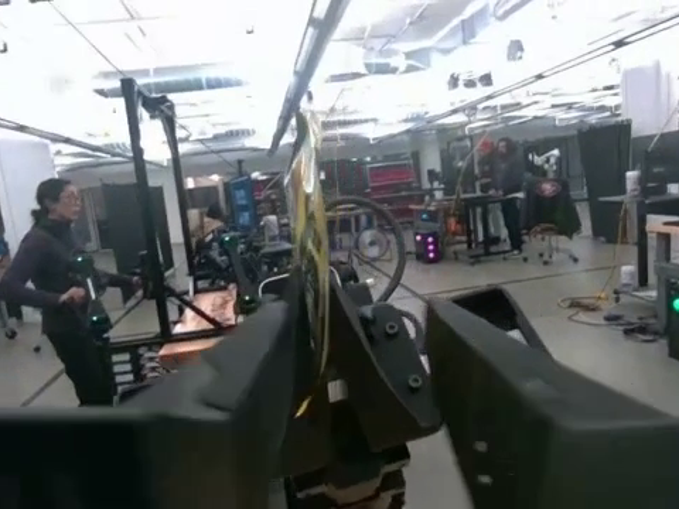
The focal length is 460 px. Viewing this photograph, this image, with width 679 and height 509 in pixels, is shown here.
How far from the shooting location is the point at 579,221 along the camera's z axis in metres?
4.963

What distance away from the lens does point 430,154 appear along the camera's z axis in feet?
18.216

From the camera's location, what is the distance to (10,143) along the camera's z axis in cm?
467.6

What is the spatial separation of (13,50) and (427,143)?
182.04 inches

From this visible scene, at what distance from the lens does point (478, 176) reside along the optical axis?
17.782ft

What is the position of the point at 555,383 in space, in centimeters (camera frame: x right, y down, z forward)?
(3.2, 1.9, 6.9)

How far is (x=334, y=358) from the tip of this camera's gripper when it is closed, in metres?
0.041

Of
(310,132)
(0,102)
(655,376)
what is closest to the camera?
(310,132)

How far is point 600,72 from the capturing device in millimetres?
4941

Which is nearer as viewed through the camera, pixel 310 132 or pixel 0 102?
pixel 310 132

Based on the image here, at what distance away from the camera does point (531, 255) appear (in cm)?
561.8

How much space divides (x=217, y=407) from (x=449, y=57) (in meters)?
5.844

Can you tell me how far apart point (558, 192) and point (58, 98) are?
5527 mm

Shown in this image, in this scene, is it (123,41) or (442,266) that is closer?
(123,41)

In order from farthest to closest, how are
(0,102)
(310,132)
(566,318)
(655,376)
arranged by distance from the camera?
(0,102) → (566,318) → (655,376) → (310,132)

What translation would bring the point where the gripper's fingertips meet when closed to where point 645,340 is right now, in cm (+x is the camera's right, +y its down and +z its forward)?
(224.6, 61.3, 338.2)

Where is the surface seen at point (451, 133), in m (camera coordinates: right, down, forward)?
(1.326, -1.436, 5.506)

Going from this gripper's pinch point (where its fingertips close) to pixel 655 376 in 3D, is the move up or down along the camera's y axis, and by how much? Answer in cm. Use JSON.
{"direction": "down", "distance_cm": 74.5}

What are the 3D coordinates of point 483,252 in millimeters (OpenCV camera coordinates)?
(1695, -26, 5542)

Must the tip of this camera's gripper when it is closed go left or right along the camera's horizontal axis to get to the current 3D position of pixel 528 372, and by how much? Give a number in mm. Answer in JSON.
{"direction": "right", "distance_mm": 26}

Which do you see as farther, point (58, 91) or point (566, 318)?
point (58, 91)

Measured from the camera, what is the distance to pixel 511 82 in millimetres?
5213

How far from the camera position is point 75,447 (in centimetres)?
3.3

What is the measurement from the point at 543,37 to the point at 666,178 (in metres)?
2.052

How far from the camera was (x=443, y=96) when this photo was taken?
538.1 centimetres

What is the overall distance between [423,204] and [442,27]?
1989mm

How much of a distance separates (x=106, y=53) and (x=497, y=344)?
5.568 meters
